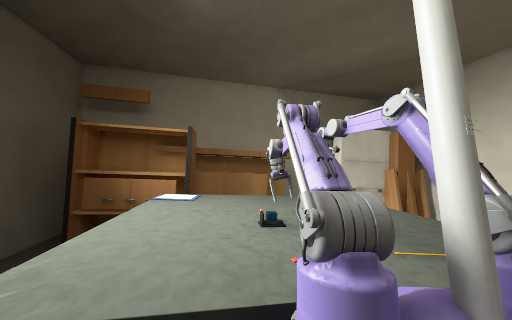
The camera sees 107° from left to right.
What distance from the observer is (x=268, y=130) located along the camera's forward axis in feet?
11.70

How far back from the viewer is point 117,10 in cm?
192.2

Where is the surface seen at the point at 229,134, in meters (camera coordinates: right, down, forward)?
(-0.473, -0.455, 3.430)

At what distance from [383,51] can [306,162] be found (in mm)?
2816

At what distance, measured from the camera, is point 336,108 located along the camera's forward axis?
3.84m

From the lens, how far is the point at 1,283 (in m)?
0.48

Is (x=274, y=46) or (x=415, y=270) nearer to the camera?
(x=415, y=270)

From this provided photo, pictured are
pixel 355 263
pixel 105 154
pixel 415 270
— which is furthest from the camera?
pixel 105 154

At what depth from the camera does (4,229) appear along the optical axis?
6.726 feet

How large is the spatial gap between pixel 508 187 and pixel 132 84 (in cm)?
519.1

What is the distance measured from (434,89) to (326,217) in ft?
0.97

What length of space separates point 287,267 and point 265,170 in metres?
2.48

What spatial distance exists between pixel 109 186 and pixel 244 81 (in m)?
2.54

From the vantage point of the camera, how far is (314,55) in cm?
253.1

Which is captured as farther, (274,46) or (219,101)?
(219,101)

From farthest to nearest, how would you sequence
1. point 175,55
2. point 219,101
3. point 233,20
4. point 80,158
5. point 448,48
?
point 219,101, point 175,55, point 80,158, point 233,20, point 448,48

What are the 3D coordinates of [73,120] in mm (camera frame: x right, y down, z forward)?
(-1963, -425, 2067)

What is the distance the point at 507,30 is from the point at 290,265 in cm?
323.9

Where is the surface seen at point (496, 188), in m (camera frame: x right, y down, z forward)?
(0.426, 0.050, 0.340)

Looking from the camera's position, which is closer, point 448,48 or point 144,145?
point 448,48

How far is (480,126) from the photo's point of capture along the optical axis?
240.7cm

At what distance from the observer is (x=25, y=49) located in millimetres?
2170

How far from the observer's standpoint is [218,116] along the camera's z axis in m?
3.40
